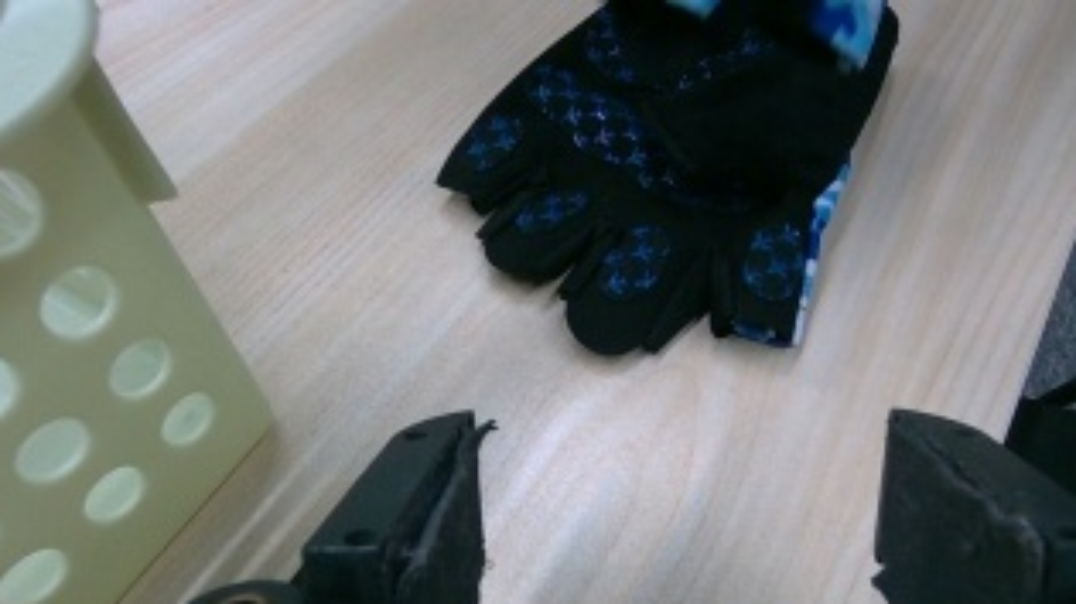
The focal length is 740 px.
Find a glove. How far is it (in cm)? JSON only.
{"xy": [643, 199], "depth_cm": 16.8}
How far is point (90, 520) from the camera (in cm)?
10.7
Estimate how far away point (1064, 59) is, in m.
0.211
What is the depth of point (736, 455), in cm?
14.4
